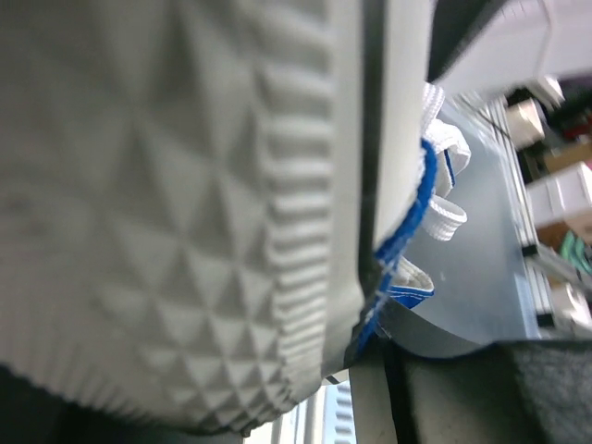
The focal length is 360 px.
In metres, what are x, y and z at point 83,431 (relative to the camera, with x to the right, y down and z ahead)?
(-0.018, 0.017, 0.030)

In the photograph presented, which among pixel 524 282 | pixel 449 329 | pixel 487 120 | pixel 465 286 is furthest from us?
pixel 487 120

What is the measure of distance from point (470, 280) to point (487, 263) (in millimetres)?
71

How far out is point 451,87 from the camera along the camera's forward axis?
31.5 cm

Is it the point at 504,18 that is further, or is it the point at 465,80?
the point at 465,80

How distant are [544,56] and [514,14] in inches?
1.56

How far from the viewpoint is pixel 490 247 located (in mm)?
594

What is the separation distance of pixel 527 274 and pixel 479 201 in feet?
0.518

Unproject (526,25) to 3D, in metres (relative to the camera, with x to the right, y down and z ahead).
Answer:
(0.168, -0.146, 0.265)

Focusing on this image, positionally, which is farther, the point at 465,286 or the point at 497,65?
the point at 465,286

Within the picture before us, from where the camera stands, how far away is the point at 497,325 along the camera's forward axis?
20.34 inches

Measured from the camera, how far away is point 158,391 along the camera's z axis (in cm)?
3.1

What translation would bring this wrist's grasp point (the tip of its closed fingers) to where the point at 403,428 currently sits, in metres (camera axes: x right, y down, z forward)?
(0.007, -0.003, -0.121)

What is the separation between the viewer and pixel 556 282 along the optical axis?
68.2cm

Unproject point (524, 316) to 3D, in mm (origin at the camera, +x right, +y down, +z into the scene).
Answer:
(360, 151, 575)

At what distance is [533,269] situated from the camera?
2.153 feet

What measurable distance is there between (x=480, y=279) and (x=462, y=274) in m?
0.043

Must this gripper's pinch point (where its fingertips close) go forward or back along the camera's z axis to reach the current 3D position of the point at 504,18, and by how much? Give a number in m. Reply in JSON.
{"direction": "forward", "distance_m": 0.124}

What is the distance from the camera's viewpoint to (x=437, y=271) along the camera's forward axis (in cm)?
47.8

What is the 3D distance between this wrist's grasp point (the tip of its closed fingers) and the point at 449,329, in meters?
0.366

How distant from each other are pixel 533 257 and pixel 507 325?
175 millimetres

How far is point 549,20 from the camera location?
0.854 ft

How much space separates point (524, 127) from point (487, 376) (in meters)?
3.440

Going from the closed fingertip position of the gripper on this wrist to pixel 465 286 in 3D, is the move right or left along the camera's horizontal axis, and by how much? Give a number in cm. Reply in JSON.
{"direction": "right", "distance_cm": 23.1}

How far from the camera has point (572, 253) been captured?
1.827m

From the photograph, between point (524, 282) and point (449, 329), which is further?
point (524, 282)

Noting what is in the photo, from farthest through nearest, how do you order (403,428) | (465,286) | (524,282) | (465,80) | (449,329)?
(524,282), (465,286), (449,329), (465,80), (403,428)
